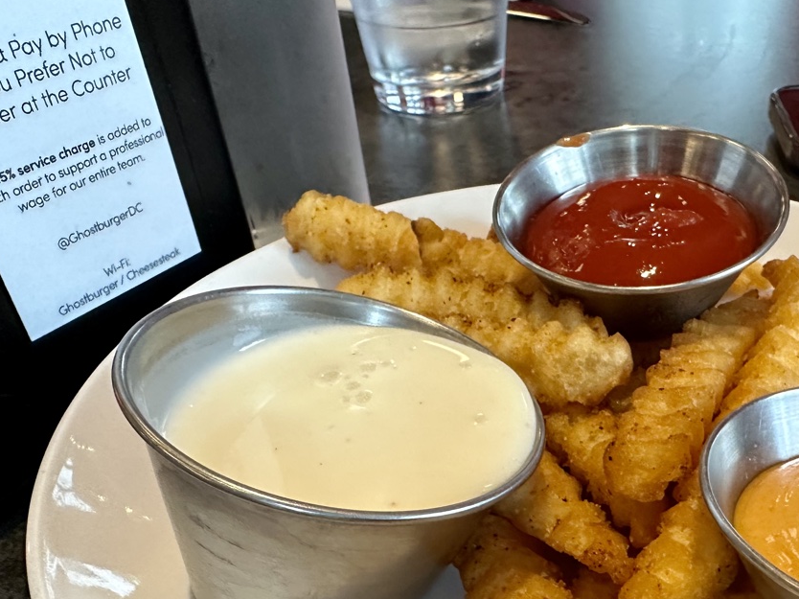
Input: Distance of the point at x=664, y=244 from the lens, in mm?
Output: ~271 mm
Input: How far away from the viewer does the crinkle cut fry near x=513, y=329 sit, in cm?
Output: ~24.2 cm
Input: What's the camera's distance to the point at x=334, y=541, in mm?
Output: ~200 mm
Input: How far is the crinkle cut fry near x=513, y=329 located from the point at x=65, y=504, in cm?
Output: ~8.5 cm
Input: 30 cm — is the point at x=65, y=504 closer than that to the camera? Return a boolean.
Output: true
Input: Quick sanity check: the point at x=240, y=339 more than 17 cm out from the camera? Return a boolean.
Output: true
